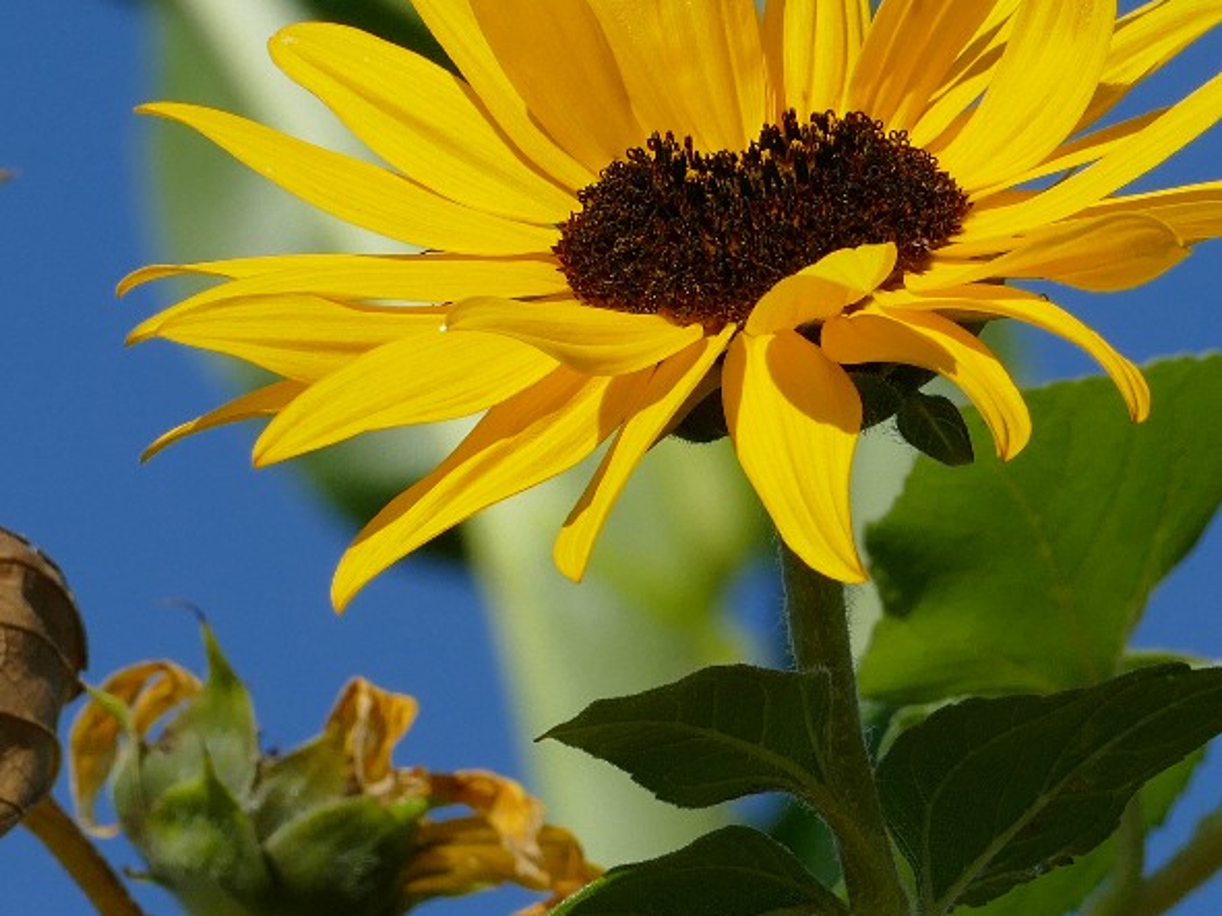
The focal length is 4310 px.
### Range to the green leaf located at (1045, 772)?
about 31.5 centimeters

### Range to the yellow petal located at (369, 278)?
about 34.3 centimeters

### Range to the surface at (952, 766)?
about 31.5 centimeters

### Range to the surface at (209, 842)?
about 39.4 centimeters

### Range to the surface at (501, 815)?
about 39.6 centimeters

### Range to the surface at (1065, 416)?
about 38.1 centimeters

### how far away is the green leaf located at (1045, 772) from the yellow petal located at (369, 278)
about 7.1 centimeters

